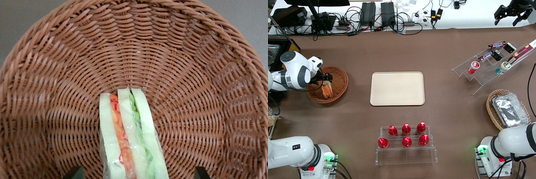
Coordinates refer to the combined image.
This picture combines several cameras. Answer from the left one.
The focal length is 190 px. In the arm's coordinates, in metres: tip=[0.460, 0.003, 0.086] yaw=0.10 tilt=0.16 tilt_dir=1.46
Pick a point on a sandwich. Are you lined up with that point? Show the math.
Sandwich: at (133, 161)
Spot straight below the gripper: (140, 170)
Offset right in the picture: about -0.005 m
Offset up in the picture: about 0.009 m
Picture right, in the arm's axes = (cos(yaw), sin(yaw)) = (cos(0.10), sin(0.10)) = (0.995, 0.100)
Picture up, in the arm's axes = (-sin(yaw), cos(yaw)) = (-0.100, 0.995)
Move = offset right * picture right + offset up * picture up = -0.005 * (0.995, 0.100) + 0.009 * (-0.100, 0.995) = (-0.006, 0.008) m
New position = tip + move = (0.460, 0.003) + (-0.006, 0.008) = (0.454, 0.011) m
Length of the move = sqrt((-0.006)^2 + 0.008^2) = 0.010 m
Lined up (within 0.02 m)? 0.010 < 0.02, so yes
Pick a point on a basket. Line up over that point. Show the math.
Basket: at (218, 85)
Spot straight below the gripper: (140, 170)
Offset right in the picture: about 0.091 m
Offset up in the picture: about 0.078 m
Picture right, in the arm's axes = (cos(yaw), sin(yaw)) = (cos(0.10), sin(0.10)) = (0.995, 0.100)
Picture up, in the arm's axes = (-sin(yaw), cos(yaw)) = (-0.100, 0.995)
Move = offset right * picture right + offset up * picture up = 0.091 * (0.995, 0.100) + 0.078 * (-0.100, 0.995) = (0.083, 0.087) m
New position = tip + move = (0.460, 0.003) + (0.083, 0.087) = (0.543, 0.090) m
Length of the move = sqrt(0.083^2 + 0.087^2) = 0.120 m
Lined up before the move (within 0.02 m)? 0.120 >= 0.02, so no
